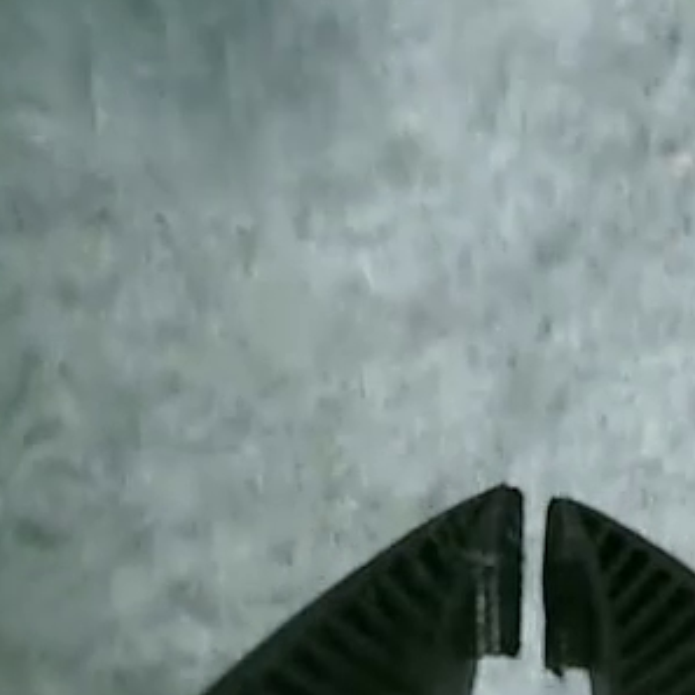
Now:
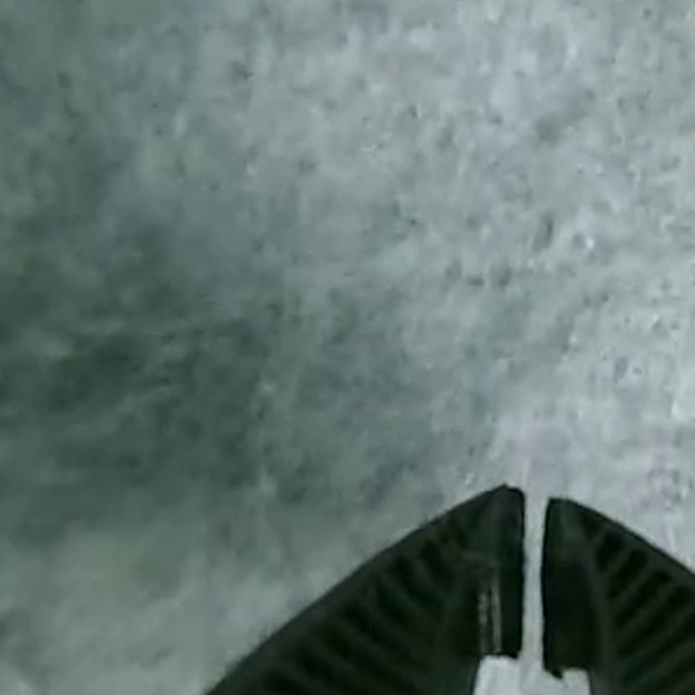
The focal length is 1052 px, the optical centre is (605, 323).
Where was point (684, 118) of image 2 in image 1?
[651, 242]
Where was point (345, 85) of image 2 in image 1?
[378, 225]
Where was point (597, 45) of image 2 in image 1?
[580, 187]
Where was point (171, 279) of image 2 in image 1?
[270, 362]
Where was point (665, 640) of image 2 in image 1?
on the gripper
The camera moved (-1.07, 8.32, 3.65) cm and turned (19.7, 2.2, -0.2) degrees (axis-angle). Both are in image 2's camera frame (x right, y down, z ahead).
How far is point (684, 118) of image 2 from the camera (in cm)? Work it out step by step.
In image 1: (651, 242)
Lens distortion: small
Corrected for the turn = (651, 242) rotated by (-19.7, -2.2, 0.2) degrees = (611, 611)
Parallax in y = 611 - 118 = 493 px
Pixels from centre = 611 - 323 = 288 px
Depth = (focal length · move down - pixels from centre · move ahead) / parallax = (1052 · 8.32 - 288 · 3.65) / 493 = (8752.64 - 1051.2) / 493 = 7701.44 / 493 = 15.6 cm
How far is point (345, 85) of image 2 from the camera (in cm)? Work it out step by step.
In image 1: (378, 225)
Lens distortion: small
Corrected for the turn = (378, 225) rotated by (-19.7, -2.2, 0.2) degrees = (328, 593)
Parallax in y = 593 - 85 = 508 px
Pixels from centre = 593 - 323 = 270 px
Depth = (focal length · move down - pixels from centre · move ahead) / parallax = (1052 · 8.32 - 270 · 3.65) / 508 = (8752.64 - 985.5) / 508 = 7767.14 / 508 = 15.3 cm
